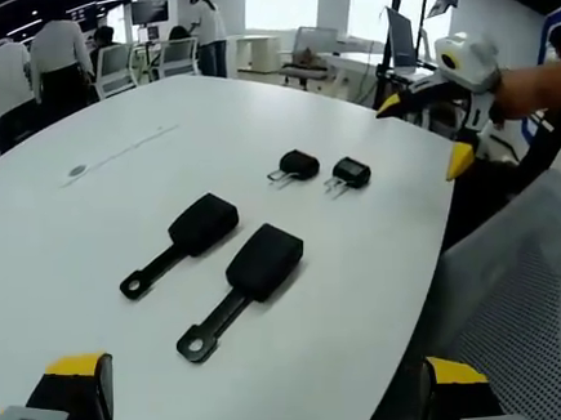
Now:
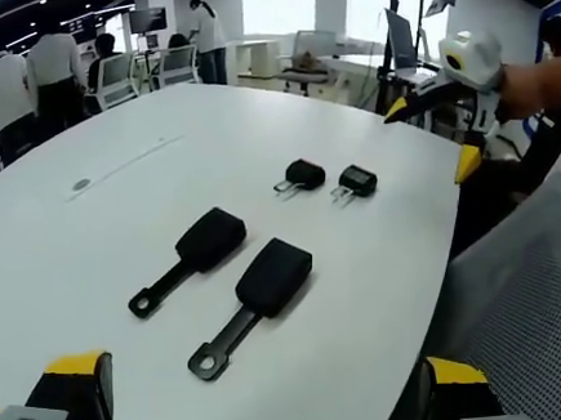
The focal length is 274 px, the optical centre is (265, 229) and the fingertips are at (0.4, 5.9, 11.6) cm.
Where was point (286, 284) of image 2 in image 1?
[277, 269]
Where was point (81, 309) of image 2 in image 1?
[74, 292]
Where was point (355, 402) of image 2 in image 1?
[343, 391]
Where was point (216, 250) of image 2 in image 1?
[207, 235]
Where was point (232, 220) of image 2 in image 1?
[225, 206]
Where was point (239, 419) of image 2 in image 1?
[226, 403]
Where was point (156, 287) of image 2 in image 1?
[148, 270]
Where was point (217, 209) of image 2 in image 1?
[210, 195]
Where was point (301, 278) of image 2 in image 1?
[291, 264]
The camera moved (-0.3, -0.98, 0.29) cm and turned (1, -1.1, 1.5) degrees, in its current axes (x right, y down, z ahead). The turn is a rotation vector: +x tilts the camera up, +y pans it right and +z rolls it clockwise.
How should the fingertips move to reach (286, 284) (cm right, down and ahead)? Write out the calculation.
In image 1: (277, 269)
Lens distortion: too large to triangulate
Estimated depth ≈ 24.5 cm
Right of the camera = (x - centre x) · depth / focal length = (286 - 265) · 24.5 / 274 = 1.9 cm
Down from the camera = (y - centre y) · depth / focal length = (284 - 229) · 24.5 / 274 = 4.9 cm
From the fingertips = (right, down, depth) - fingertips = (1.9, 4.9, 24.5) - (0.4, 5.9, 11.6) = (1.5, -1.0, 12.9) cm
Between the fingers? no
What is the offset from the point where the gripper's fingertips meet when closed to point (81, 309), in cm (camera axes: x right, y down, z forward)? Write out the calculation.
In image 1: (74, 292)
Lens distortion: too large to triangulate
Estimated depth ≈ 23.9 cm
Right of the camera ≈ -19.8 cm
Down from the camera ≈ 8.6 cm
From the fingertips = (right, down, depth) - fingertips = (-19.8, 8.6, 23.9) - (0.4, 5.9, 11.6) = (-20.2, 2.7, 12.3) cm
Between the fingers? no
